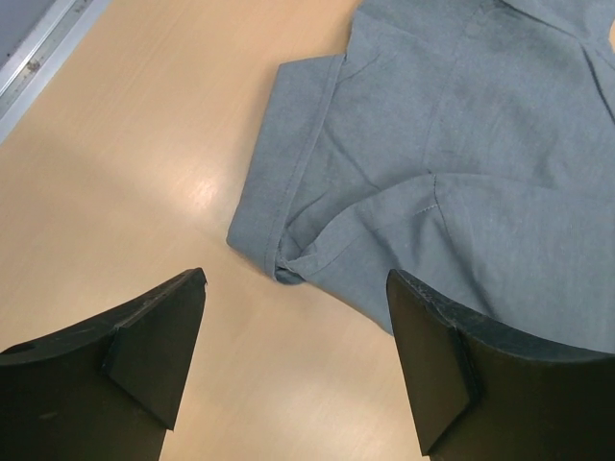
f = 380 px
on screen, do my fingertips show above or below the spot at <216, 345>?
The fingertips appear above the spot at <216, 345> in the image.
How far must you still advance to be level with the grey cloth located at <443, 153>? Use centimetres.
16.1 cm.
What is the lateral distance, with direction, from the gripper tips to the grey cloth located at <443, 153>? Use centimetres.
From here, 11.4 cm right.
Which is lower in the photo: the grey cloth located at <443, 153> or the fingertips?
The fingertips are lower in the photo.
